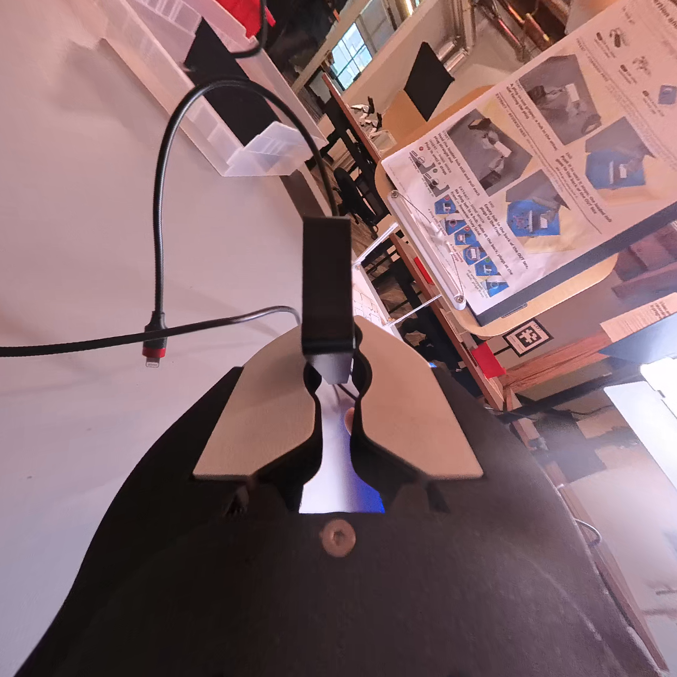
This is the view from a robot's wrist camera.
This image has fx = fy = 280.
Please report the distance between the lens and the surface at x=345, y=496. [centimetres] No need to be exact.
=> 26 cm.
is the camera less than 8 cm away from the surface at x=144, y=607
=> Yep.
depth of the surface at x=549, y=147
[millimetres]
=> 412 mm.
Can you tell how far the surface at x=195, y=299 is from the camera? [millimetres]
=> 243 mm.
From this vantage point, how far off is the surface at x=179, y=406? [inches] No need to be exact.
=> 7 in.
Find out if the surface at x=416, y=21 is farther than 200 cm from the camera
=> Yep.
